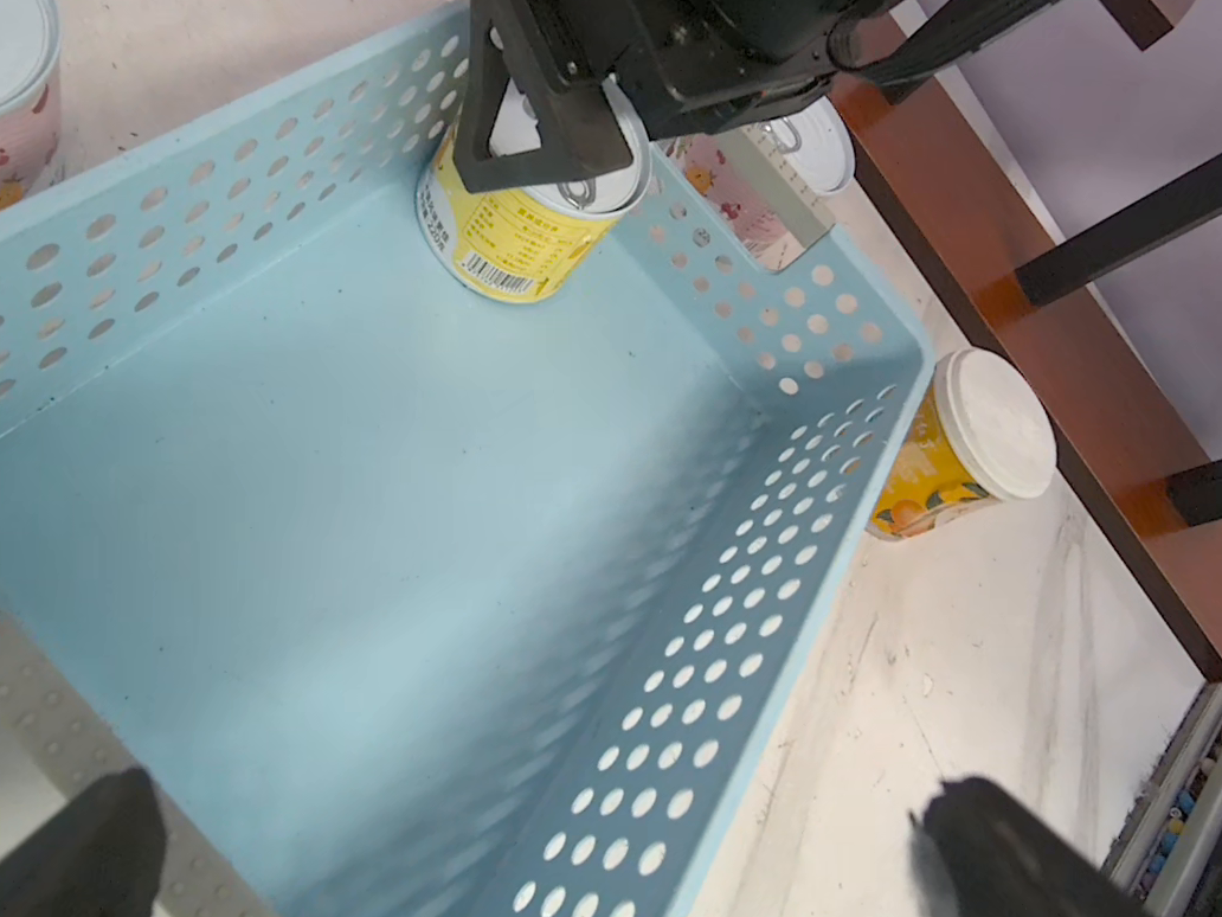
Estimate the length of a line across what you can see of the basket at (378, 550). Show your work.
Actual size ≈ 20.9 cm
Opposite edges: (134, 151), (728, 825)
Size in pixels = √((728 - 134)² + (825 - 151)²) = 898 px
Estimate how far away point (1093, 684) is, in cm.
42.8
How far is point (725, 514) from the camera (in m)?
0.33
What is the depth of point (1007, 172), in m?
0.63
